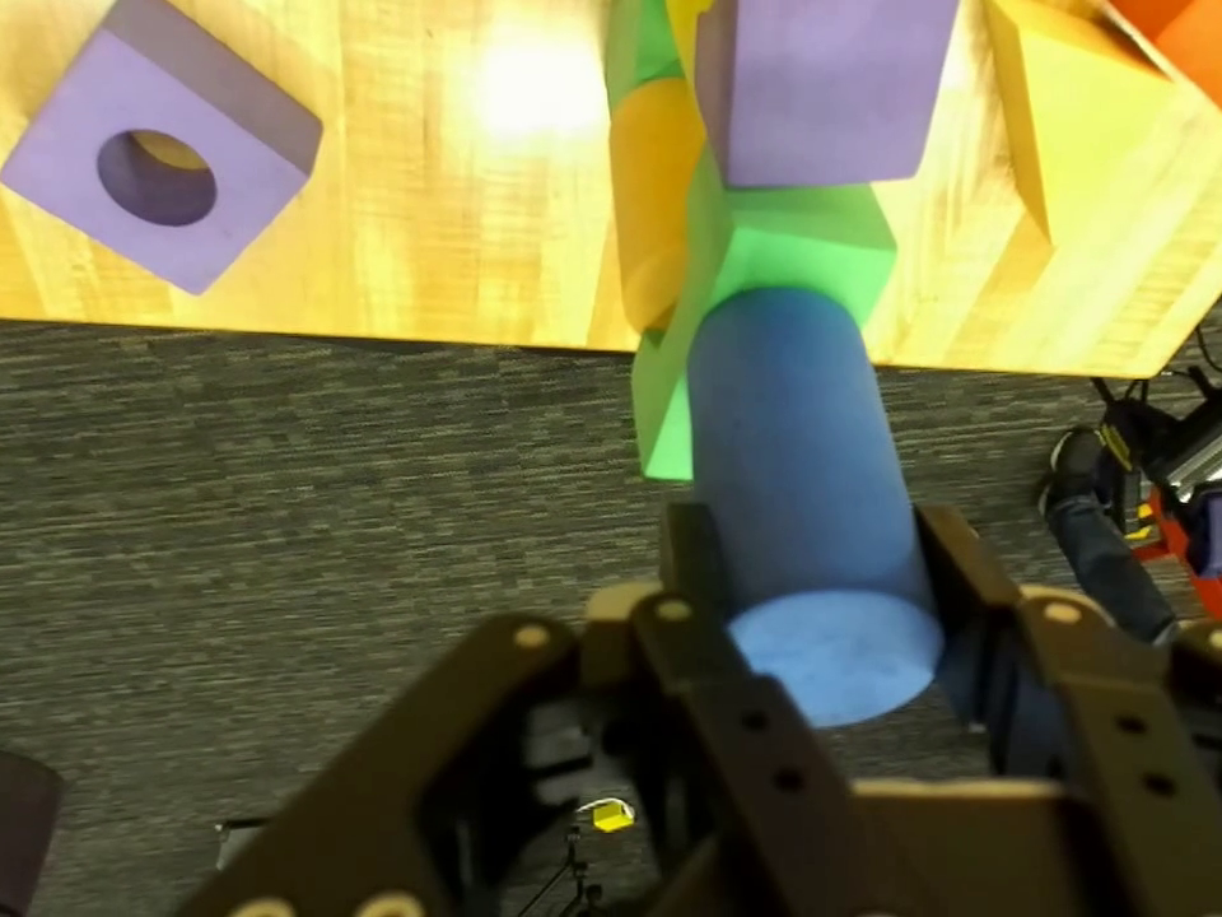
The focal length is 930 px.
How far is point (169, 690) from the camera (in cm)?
289.8
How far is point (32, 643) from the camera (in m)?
2.648
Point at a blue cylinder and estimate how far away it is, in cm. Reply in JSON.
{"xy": [797, 469], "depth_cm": 15.8}
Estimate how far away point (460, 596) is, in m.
2.635
